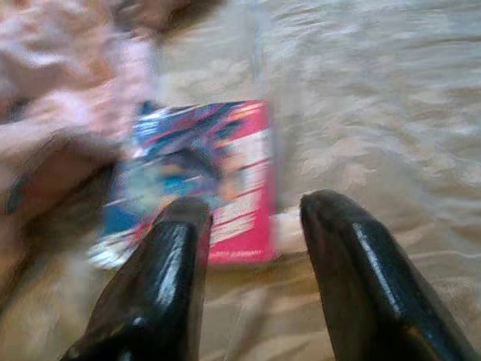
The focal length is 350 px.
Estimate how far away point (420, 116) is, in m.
0.364
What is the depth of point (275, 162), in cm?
34.4
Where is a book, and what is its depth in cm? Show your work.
Location: (205, 151)
Opposite edges: (111, 185), (273, 181)
Size in the image = sqrt((273 - 111)^2 + (185 - 181)^2) = 162 px
Real size: about 15.5 cm
Depth = focal length * real size / size in the image = 350 * 15.5 / 162 = 33.5 cm
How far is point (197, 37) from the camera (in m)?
0.534
